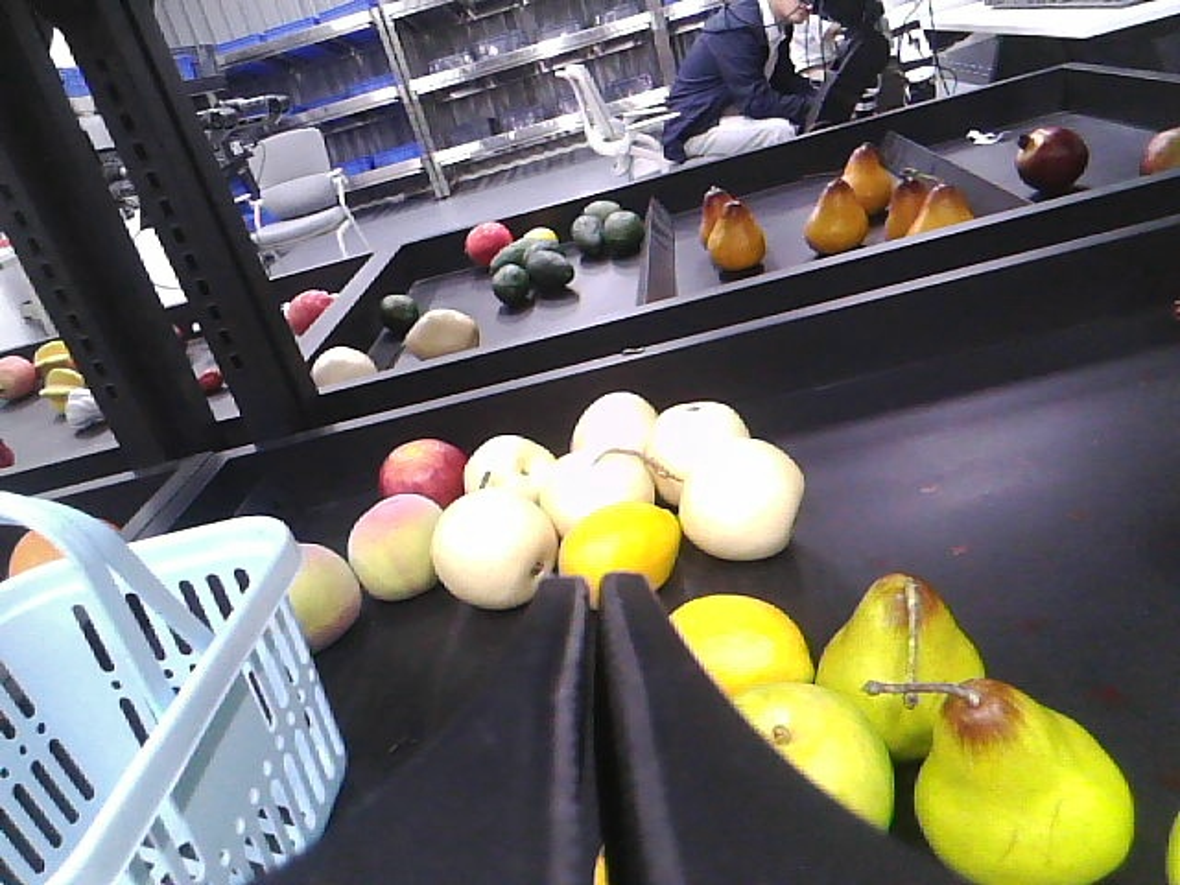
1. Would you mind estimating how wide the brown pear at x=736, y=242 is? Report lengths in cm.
7.3 centimeters
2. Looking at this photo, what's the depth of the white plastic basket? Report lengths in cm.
35.3 centimeters
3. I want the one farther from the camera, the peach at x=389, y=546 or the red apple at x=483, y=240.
The red apple
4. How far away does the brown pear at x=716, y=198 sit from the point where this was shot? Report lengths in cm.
122.9 centimeters
